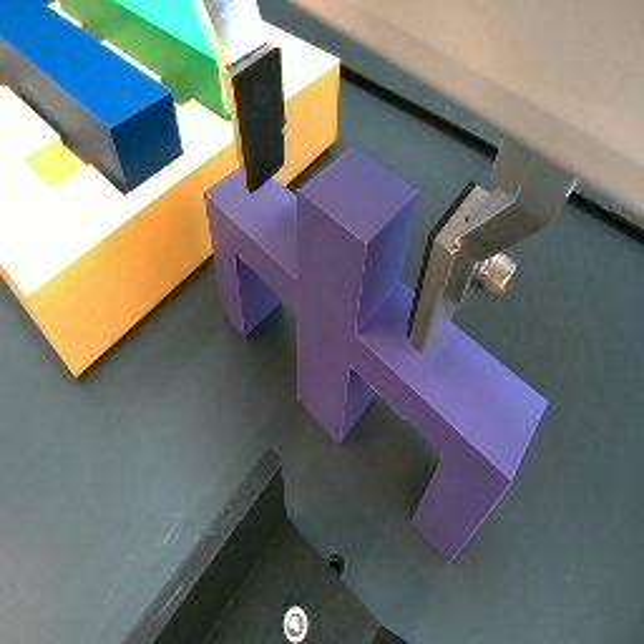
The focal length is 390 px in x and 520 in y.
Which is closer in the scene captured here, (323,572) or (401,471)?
(323,572)

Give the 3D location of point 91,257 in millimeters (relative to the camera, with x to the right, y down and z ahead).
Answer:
(-107, -23, 188)

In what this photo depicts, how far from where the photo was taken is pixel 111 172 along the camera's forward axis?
20.8 cm

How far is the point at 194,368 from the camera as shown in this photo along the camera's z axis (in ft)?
0.71

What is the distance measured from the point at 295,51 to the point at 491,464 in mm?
256

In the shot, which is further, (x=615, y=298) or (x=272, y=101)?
(x=615, y=298)

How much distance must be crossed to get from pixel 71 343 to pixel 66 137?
0.10 metres

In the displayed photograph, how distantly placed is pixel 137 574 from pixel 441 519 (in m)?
0.13

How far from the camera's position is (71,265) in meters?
0.18

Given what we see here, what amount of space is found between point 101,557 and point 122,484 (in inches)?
0.97

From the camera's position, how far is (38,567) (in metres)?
0.17

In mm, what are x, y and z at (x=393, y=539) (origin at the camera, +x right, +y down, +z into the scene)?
(36, 74, 176)

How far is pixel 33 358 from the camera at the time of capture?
0.22 m

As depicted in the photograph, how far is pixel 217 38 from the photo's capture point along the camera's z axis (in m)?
0.14

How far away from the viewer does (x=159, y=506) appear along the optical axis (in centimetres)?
18.1

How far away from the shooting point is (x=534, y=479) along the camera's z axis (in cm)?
19.2

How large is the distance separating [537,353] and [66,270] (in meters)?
0.25

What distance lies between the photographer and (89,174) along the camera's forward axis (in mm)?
212

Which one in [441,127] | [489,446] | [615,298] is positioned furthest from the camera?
[441,127]

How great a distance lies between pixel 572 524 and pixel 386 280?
0.13 meters

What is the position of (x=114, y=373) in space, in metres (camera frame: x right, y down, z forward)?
(-0.110, 0.021, 0.215)

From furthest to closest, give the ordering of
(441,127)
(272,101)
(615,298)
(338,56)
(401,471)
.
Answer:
(338,56)
(441,127)
(615,298)
(401,471)
(272,101)

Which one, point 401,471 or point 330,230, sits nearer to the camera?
point 330,230
